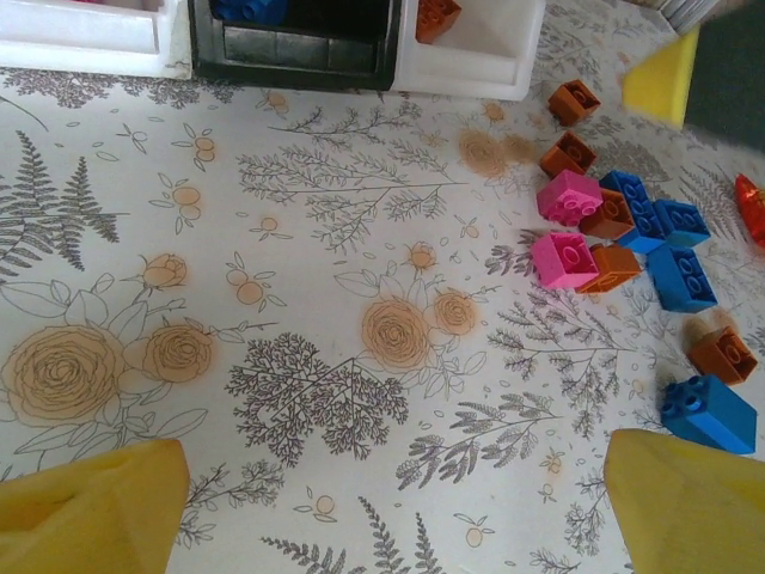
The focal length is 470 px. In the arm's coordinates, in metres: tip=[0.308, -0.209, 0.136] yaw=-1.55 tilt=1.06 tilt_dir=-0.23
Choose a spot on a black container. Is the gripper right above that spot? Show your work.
Black container: pixel (332, 44)
Going straight down, the gripper lands at: (275, 516)
Offset right in the image ≈ -0.007 m (measured in the arm's xy plane; from this camera angle, the point appears right of the landing spot)
Offset up in the image ≈ 0.239 m
Image right, in the arm's axes = (cos(yaw), sin(yaw)) = (cos(-1.55), sin(-1.55)) = (0.021, -1.000)
Image up, in the arm's axes = (-sin(yaw), cos(yaw)) = (1.000, 0.021)
Move = offset right × image right + offset up × image up = -0.007 × (0.021, -1.000) + 0.239 × (1.000, 0.021) = (0.239, 0.012) m
Target = tip + move = (0.308, -0.209) + (0.239, 0.012) = (0.547, -0.197) m
Distance to move = √(0.239² + 0.012²) = 0.239 m
Lined up (within 0.02 m)? 0.239 ≥ 0.02, so no
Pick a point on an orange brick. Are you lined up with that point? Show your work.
Orange brick: pixel (617, 263)
Going straight down, the gripper lands at: (275, 516)
Offset right in the image ≈ 0.196 m
Offset up in the image ≈ 0.150 m
Image right, in the arm's axes = (cos(yaw), sin(yaw)) = (cos(-1.55), sin(-1.55)) = (0.021, -1.000)
Image up, in the arm's axes = (-sin(yaw), cos(yaw)) = (1.000, 0.021)
Move = offset right × image right + offset up × image up = 0.196 × (0.021, -1.000) + 0.150 × (1.000, 0.021) = (0.154, -0.193) m
Target = tip + move = (0.308, -0.209) + (0.154, -0.193) = (0.462, -0.402) m
Distance to move = √(0.154² + (-0.193)²) = 0.247 m
Lined up (within 0.02 m)? 0.247 ≥ 0.02, so no
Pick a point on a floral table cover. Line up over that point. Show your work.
Floral table cover: pixel (280, 280)
Going straight down, the gripper lands at: (275, 516)
Offset right in the image ≈ -0.011 m
Offset up in the image ≈ 0.106 m
Image right, in the arm's axes = (cos(yaw), sin(yaw)) = (cos(-1.55), sin(-1.55)) = (0.021, -1.000)
Image up, in the arm's axes = (-sin(yaw), cos(yaw)) = (1.000, 0.021)
Move = offset right × image right + offset up × image up = -0.011 × (0.021, -1.000) + 0.106 × (1.000, 0.021) = (0.106, 0.013) m
Target = tip + move = (0.308, -0.209) + (0.106, 0.013) = (0.414, -0.196) m
Distance to move = √(0.106² + 0.013²) = 0.107 m
Lined up already (within 0.02 m)? 0.107 ≥ 0.02, so no
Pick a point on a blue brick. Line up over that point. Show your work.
Blue brick: pixel (684, 287)
Going straight down, the gripper lands at: (275, 516)
Offset right in the image ≈ 0.272 m
Offset up in the image ≈ 0.154 m
Image right, in the arm's axes = (cos(yaw), sin(yaw)) = (cos(-1.55), sin(-1.55)) = (0.021, -1.000)
Image up, in the arm's axes = (-sin(yaw), cos(yaw)) = (1.000, 0.021)
Move = offset right × image right + offset up × image up = 0.272 × (0.021, -1.000) + 0.154 × (1.000, 0.021) = (0.160, -0.269) m
Target = tip + move = (0.308, -0.209) + (0.160, -0.269) = (0.468, -0.478) m
Distance to move = √(0.160² + (-0.269)²) = 0.313 m
Lined up already (within 0.02 m)? 0.313 ≥ 0.02, so no
